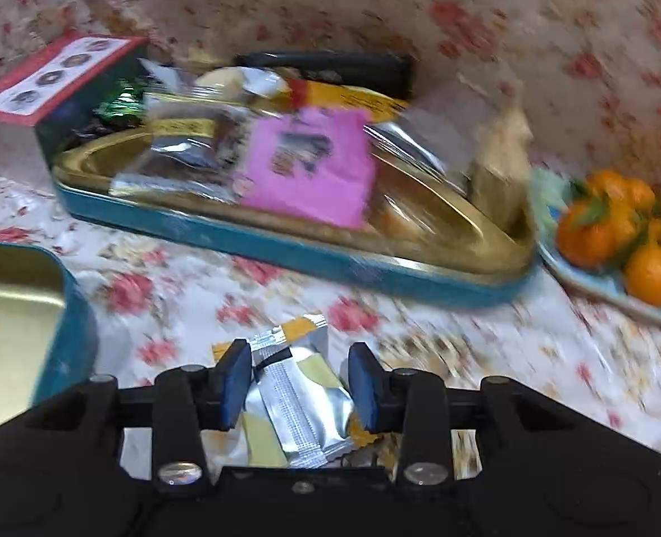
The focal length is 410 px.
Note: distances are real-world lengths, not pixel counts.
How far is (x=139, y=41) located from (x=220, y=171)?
0.610ft

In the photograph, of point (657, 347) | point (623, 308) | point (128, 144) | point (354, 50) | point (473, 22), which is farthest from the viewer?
point (354, 50)

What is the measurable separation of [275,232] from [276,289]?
28mm

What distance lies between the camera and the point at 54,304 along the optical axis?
17.7 cm

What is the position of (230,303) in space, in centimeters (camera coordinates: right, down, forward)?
(-4.8, 1.7, 19.7)

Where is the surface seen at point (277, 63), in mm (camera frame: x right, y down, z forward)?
(-40, -159, 296)

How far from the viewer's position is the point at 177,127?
0.671ft

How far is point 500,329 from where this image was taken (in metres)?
0.202

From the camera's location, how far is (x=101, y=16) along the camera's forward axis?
300 millimetres

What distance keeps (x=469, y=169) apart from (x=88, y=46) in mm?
316

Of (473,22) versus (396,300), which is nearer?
(396,300)

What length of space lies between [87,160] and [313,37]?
212 millimetres

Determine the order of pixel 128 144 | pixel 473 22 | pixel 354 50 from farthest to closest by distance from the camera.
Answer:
pixel 354 50, pixel 473 22, pixel 128 144

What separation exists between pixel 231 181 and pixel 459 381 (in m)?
0.150

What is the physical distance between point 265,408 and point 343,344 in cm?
6.6

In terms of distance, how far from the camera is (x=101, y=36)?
0.288 m

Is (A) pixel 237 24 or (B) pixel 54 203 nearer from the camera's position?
(B) pixel 54 203

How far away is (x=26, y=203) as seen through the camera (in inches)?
9.33

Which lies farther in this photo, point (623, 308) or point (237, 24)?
point (237, 24)

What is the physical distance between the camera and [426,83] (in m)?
0.308

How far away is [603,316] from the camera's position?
0.670ft

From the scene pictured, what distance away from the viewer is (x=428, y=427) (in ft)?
0.241

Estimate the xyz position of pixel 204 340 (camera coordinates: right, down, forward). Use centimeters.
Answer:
(-5.7, 3.3, 18.3)
